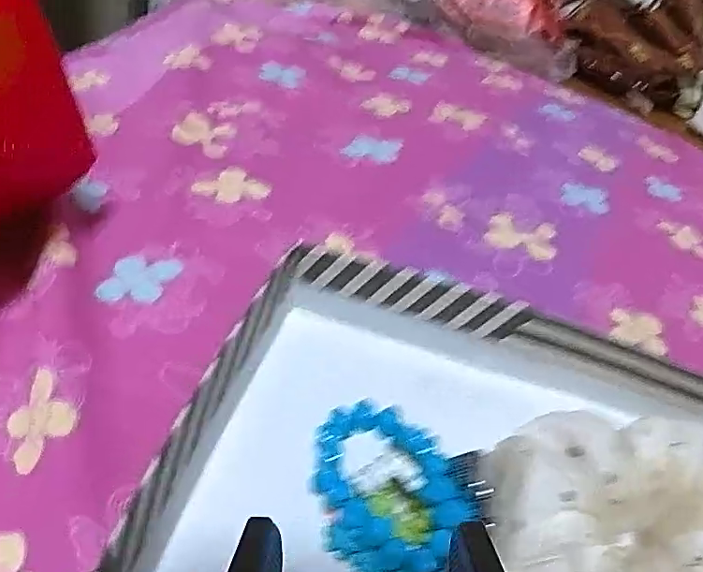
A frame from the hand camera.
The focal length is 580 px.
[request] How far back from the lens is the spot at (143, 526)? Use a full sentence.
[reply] The depth of the spot at (143, 526) is 152 mm.
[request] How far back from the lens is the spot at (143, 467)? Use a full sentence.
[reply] The depth of the spot at (143, 467) is 187 mm.
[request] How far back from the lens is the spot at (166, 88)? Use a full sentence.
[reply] The depth of the spot at (166, 88) is 414 mm.
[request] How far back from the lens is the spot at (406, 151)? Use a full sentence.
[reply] The depth of the spot at (406, 151) is 396 mm.
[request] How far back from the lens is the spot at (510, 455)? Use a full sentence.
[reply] The depth of the spot at (510, 455) is 171 mm.
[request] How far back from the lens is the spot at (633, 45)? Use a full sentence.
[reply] The depth of the spot at (633, 45) is 674 mm.
